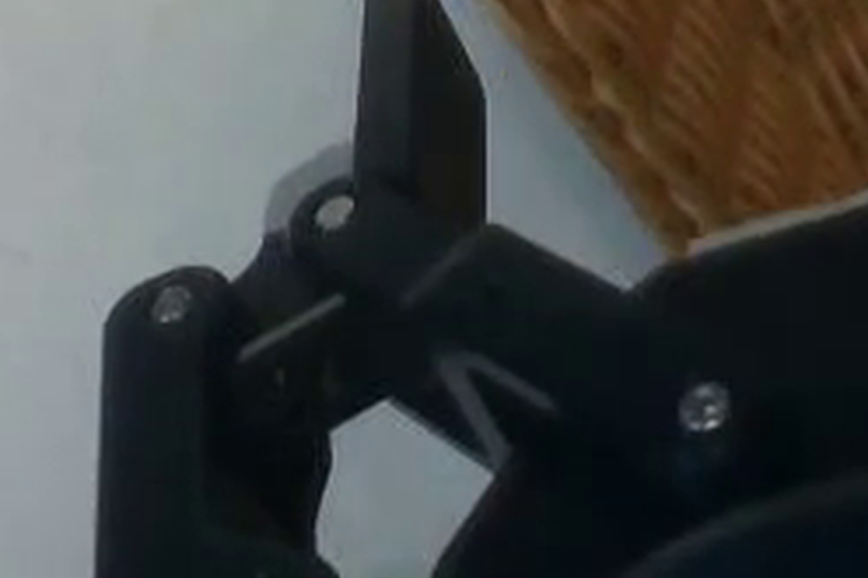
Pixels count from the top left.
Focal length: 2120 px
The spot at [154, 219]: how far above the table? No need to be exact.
Its height is 0 inches.
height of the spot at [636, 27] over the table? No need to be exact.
It's 2 inches up.
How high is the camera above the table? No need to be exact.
It's 15 inches up.
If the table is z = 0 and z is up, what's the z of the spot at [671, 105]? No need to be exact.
Its height is 2 inches.
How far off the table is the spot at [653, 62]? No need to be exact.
Its height is 2 inches.
